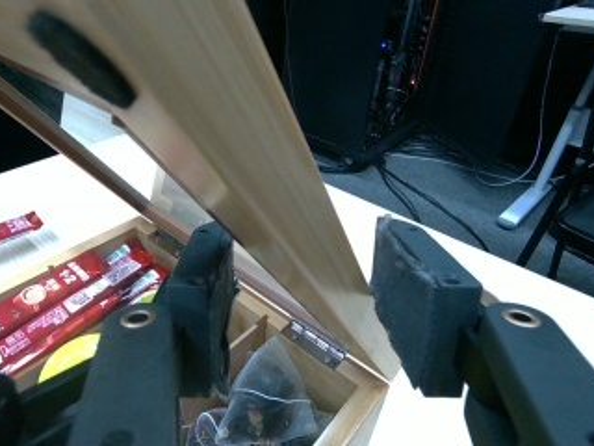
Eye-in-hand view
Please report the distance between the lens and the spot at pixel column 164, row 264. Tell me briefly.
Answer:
Depth: 29.6 centimeters.
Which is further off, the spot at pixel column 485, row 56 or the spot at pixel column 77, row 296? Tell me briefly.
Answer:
Looks like the spot at pixel column 485, row 56.
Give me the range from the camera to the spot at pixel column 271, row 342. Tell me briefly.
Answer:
The depth is 22.0 centimeters.
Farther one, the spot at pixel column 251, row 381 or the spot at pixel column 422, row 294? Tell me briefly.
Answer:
The spot at pixel column 251, row 381, by depth.
